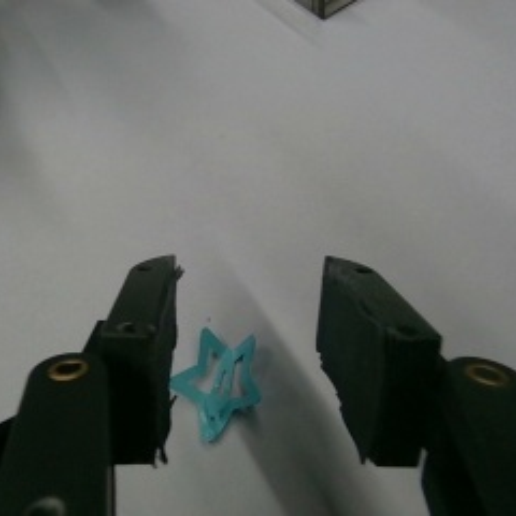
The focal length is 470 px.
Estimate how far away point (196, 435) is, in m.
0.124
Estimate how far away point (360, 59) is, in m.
0.185
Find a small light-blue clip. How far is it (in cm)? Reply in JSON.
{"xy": [216, 405], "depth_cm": 12.5}
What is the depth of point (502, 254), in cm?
13.4
